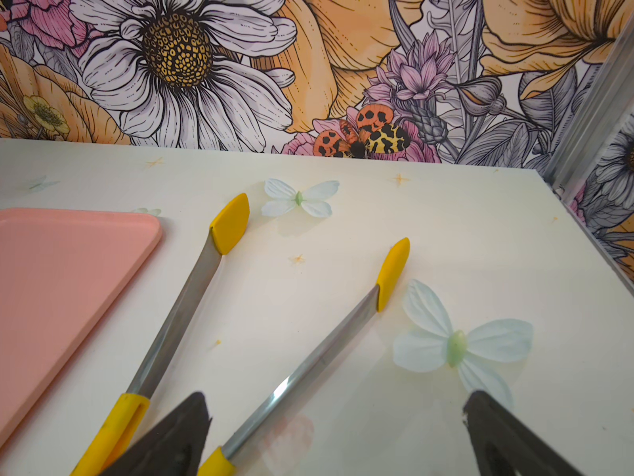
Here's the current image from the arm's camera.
Operator: Tell me the along-axis distance from the gripper's tips to the pink tray seen at column 52, row 263. (Unit: centimeters) Roughly is fine. Reply in plain English.
Robot: Something like 16 cm.
Operator: how far sideways is the pink tray seen at column 52, row 263 from the tool tip
(Unit: centimeters) Roughly is fine. Reply in plain English.
Robot: 28 cm left, more or less.
